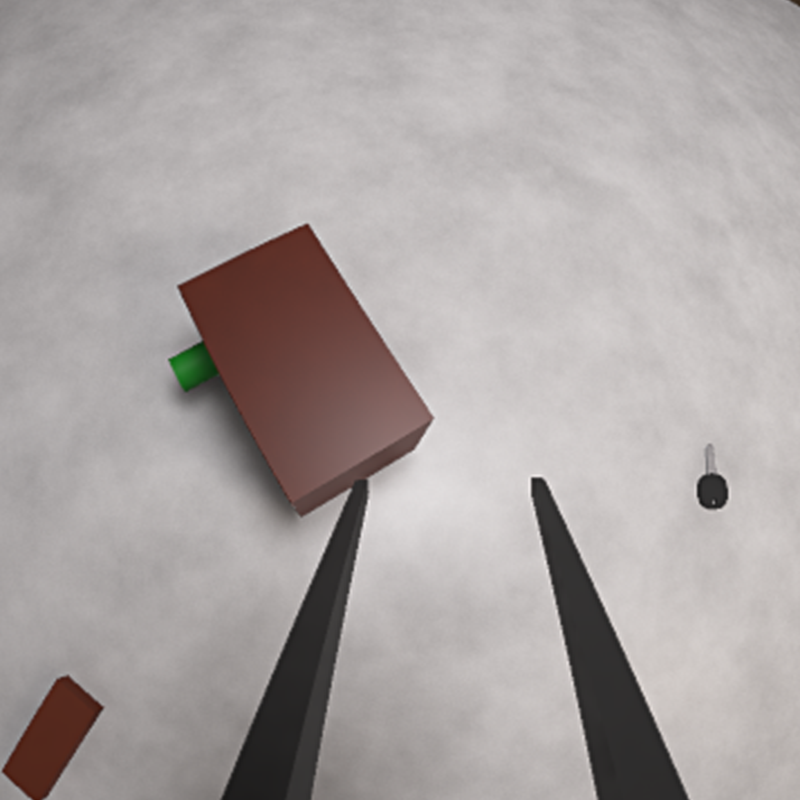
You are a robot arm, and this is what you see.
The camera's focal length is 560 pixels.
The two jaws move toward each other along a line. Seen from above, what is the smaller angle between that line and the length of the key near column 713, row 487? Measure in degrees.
86°.
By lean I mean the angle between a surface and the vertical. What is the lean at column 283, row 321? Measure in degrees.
90°.
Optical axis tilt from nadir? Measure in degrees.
18°.
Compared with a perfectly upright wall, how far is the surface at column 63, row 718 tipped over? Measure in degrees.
90°.
